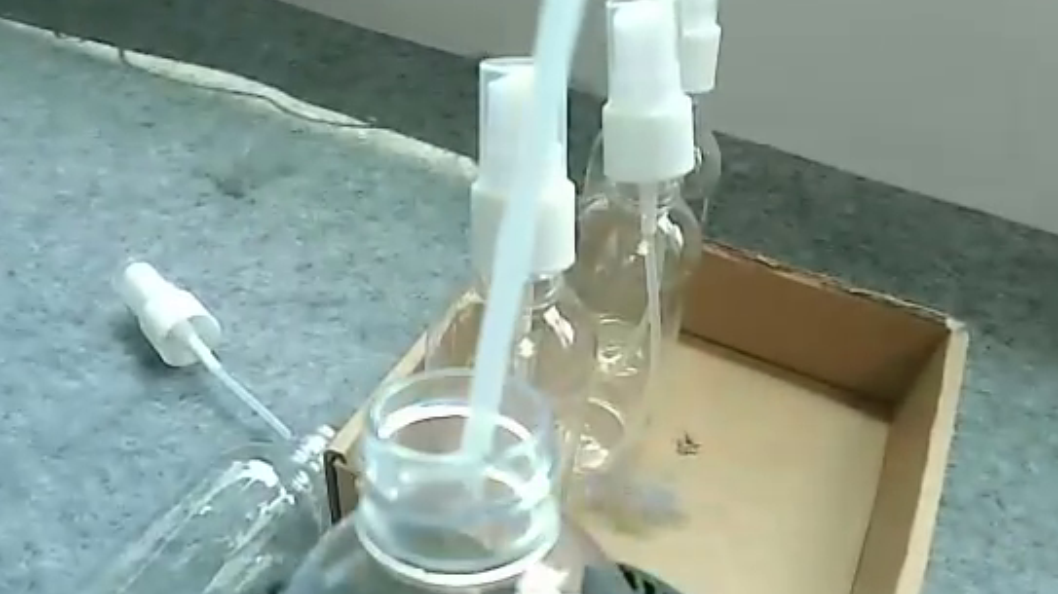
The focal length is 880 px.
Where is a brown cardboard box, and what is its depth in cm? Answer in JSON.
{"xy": [815, 388], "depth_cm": 32.4}
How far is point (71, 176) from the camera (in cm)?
38.9
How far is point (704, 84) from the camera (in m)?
0.251
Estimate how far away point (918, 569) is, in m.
0.224
